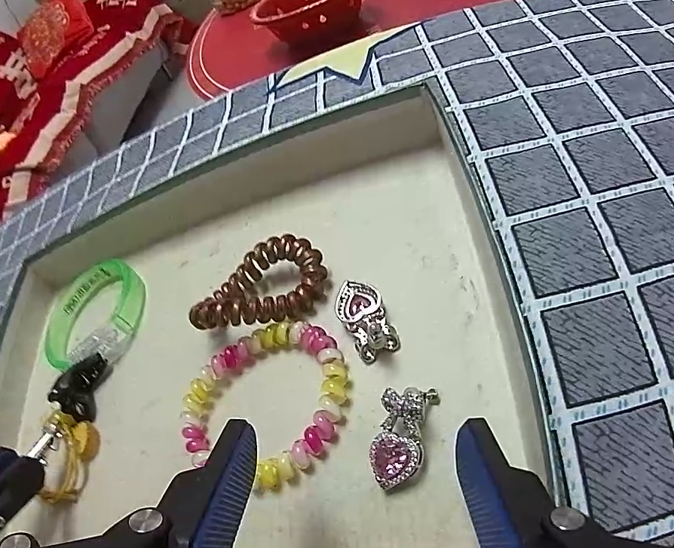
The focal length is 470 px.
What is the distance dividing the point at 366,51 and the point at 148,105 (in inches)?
76.21

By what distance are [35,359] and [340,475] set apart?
24.0cm

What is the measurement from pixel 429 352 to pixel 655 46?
24.2 centimetres

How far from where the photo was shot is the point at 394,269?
0.190 meters

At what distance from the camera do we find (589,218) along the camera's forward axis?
0.169 m

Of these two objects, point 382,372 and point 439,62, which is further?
point 439,62

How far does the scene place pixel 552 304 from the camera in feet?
0.509

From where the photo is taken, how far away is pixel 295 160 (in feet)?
0.759

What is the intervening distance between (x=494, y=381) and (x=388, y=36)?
0.888 ft

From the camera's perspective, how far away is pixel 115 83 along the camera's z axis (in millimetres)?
1488

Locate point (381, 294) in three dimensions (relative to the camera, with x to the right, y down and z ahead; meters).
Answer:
(0.018, 0.008, 0.186)

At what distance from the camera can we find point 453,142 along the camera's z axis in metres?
0.176

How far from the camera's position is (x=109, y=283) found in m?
0.267

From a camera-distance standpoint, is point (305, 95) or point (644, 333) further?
point (305, 95)

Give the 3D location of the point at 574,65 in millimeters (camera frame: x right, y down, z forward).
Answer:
(136, -125, 226)

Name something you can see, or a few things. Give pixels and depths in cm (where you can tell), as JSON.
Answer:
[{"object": "pink-and-yellow bead bracelet", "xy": [265, 403]}, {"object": "pink heart pendant", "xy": [401, 456], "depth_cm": 13.7}, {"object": "brown coil hair tie", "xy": [258, 283]}]

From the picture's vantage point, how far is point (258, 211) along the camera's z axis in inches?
9.58

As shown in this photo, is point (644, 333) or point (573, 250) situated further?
point (573, 250)
